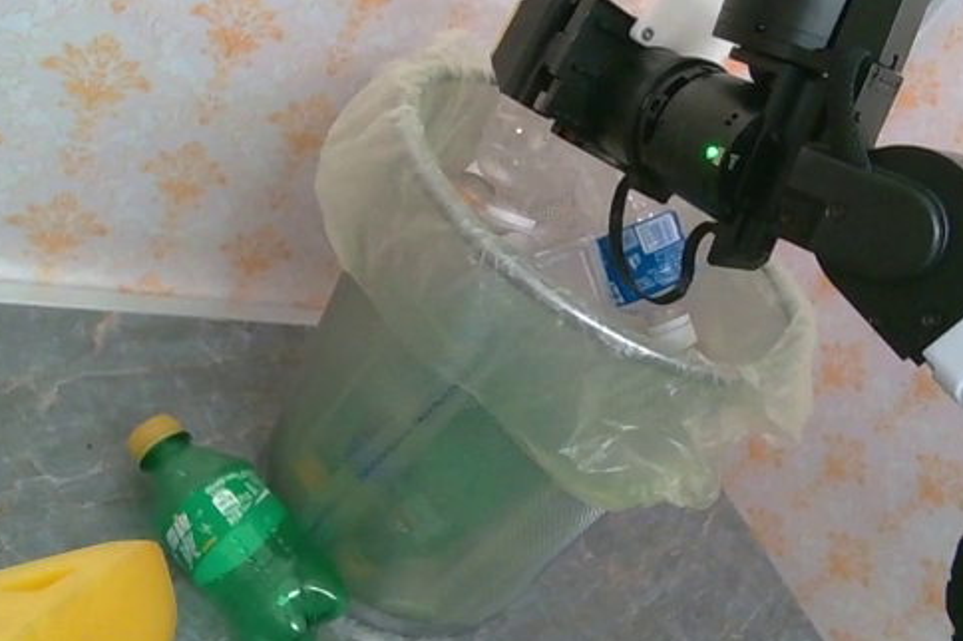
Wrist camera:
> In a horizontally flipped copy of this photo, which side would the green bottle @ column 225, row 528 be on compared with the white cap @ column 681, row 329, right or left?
right
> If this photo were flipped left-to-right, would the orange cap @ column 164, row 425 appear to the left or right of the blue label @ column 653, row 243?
right
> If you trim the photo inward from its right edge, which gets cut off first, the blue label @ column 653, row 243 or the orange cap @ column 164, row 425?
the blue label
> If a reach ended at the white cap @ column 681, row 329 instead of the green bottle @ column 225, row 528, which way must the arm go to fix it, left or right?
left
